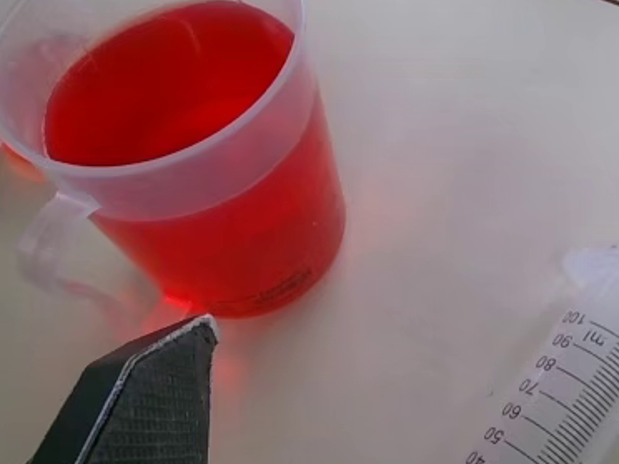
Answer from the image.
**How far does the camera sit from the point at (x=305, y=459) in meters?**
0.200

**What is the true 3D distance from the point at (x=313, y=356) to the point at (x=173, y=421) in meters?**
0.135

**Checking: how far is the point at (x=173, y=421) from my camera right now in meters?**
0.085

